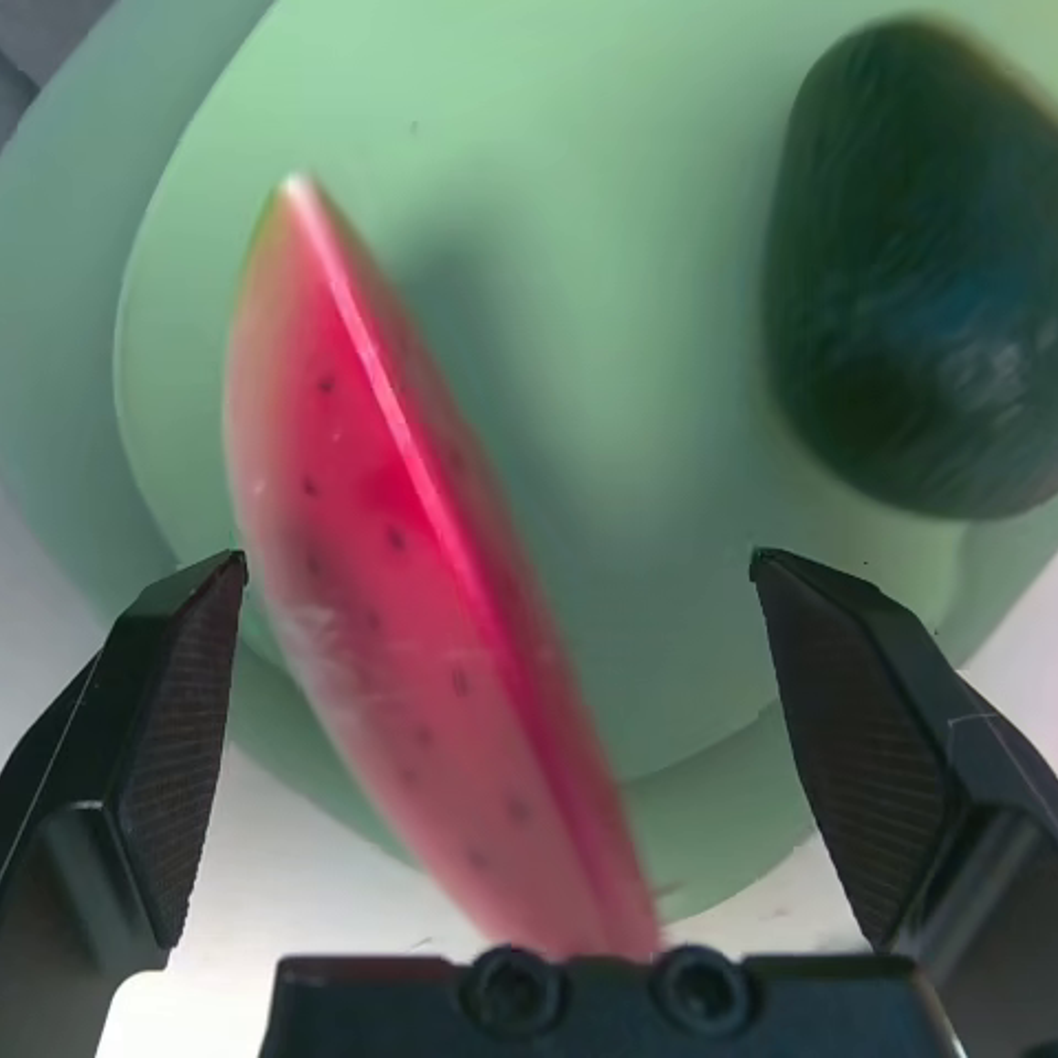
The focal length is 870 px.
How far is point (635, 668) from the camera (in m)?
0.177
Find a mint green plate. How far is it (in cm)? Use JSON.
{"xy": [552, 166], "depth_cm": 17.0}
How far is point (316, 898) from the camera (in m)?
0.171
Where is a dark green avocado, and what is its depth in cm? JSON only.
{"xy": [953, 285], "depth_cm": 13.3}
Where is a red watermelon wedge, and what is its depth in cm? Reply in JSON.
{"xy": [400, 589], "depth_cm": 10.6}
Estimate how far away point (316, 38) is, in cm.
16.3
